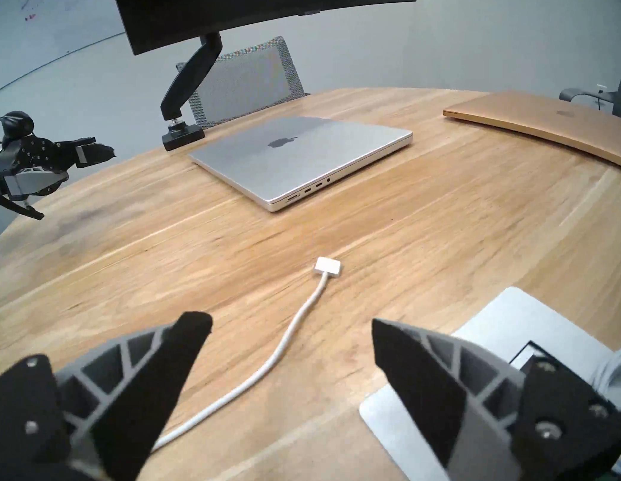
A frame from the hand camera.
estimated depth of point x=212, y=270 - 0.236m.
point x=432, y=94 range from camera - 0.590m.
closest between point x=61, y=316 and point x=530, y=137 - Point x=61, y=316.
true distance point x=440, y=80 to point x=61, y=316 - 2.763m.
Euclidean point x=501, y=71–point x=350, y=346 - 2.519m.
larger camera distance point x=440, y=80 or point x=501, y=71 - Point x=440, y=80.
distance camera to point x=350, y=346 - 0.159m.
